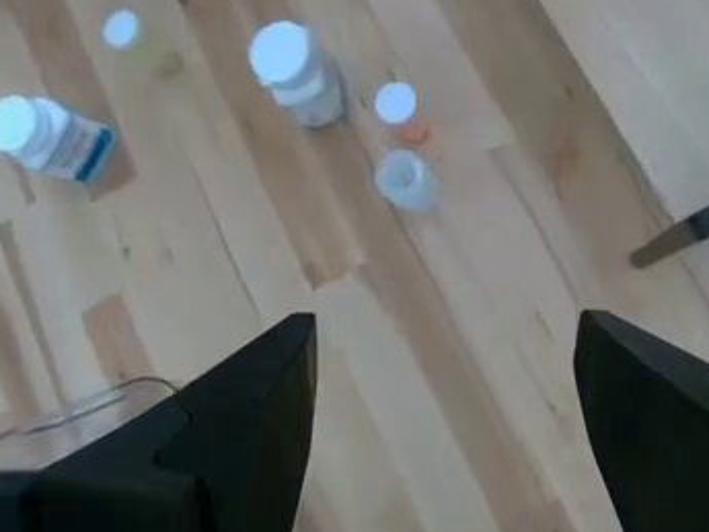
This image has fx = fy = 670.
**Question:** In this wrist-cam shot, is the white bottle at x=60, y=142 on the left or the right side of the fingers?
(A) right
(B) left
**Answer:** B

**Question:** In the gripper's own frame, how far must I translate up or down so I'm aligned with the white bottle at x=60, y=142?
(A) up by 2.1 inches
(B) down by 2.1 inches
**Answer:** B

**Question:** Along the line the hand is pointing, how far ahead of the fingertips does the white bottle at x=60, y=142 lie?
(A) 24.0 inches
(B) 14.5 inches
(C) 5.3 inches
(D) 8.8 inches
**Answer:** B

